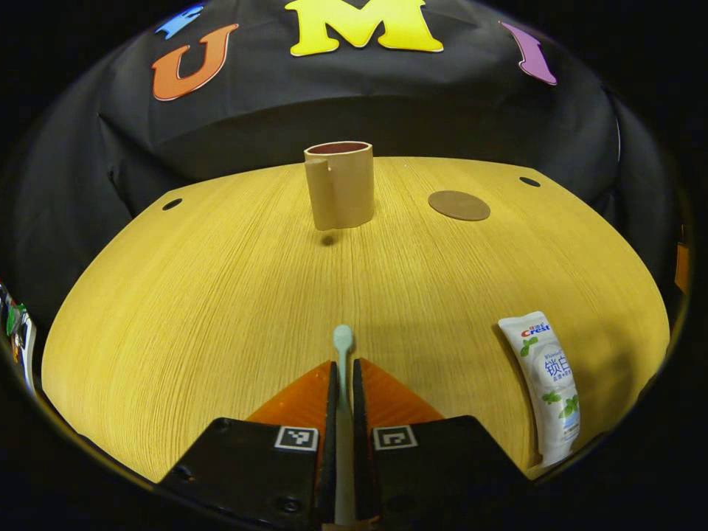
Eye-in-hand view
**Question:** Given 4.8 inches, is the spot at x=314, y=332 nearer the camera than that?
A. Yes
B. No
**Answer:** B.

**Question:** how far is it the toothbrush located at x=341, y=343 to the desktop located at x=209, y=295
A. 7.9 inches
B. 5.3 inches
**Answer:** B.

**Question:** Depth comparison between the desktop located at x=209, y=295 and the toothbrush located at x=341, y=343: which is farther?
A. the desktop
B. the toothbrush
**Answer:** A.

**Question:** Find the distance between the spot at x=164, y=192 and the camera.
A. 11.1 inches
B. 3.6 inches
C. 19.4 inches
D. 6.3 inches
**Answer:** C.

